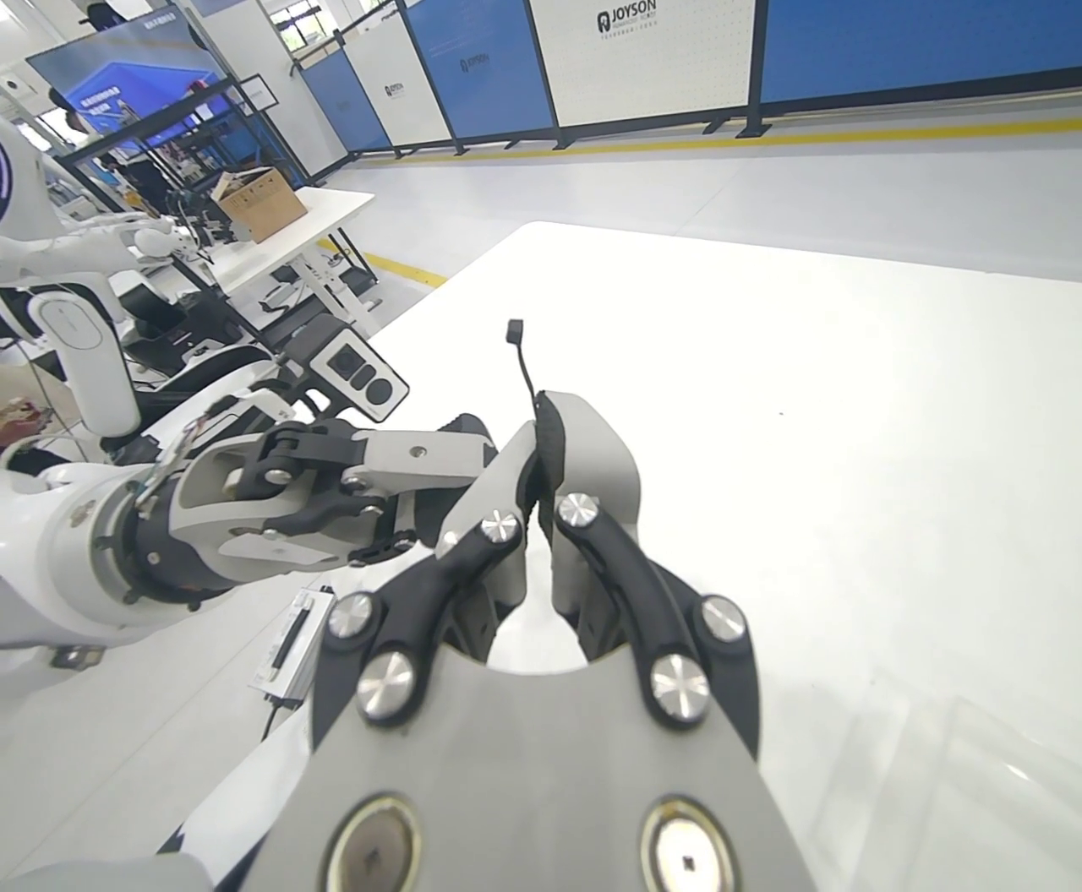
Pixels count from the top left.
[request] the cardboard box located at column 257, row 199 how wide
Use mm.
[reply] 226mm
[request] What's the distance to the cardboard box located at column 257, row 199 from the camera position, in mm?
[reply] 1311mm
